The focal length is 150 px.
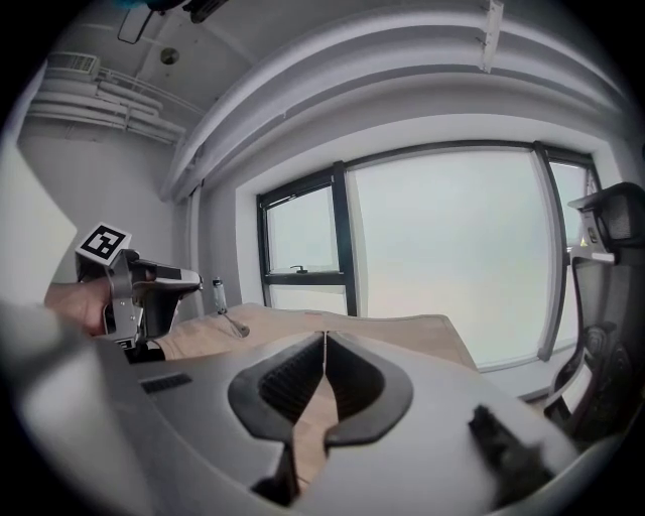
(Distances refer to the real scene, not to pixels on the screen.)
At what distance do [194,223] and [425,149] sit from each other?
7.711ft

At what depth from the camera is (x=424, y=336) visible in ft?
1.544

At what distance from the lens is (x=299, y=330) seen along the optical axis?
0.663 meters

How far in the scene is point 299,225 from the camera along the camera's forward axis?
4.540 feet

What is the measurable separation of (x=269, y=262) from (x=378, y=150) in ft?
4.642

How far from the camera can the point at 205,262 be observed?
1.567m

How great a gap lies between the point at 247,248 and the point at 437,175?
5.634 ft

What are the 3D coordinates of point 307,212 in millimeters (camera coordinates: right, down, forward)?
(-148, -410, 1338)

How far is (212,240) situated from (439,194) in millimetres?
2233

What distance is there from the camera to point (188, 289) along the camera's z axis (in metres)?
0.201

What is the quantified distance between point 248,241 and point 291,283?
0.602 metres

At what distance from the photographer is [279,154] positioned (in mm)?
1034

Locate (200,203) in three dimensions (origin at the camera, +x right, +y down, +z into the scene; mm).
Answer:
(-1541, -676, 1521)

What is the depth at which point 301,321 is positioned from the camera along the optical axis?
2.498ft

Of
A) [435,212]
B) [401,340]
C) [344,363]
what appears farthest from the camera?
[435,212]

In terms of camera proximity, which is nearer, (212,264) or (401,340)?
(401,340)

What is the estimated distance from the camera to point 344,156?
1.024 meters

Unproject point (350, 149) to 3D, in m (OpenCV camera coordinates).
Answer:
(0.183, -0.765, 0.940)

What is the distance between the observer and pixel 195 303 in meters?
1.441

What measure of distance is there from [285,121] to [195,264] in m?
1.699

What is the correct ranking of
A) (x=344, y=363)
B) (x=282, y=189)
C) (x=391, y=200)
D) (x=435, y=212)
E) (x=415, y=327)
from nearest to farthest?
(x=344, y=363) < (x=415, y=327) < (x=435, y=212) < (x=391, y=200) < (x=282, y=189)

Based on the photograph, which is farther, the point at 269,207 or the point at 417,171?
the point at 269,207

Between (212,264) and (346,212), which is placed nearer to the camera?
(346,212)
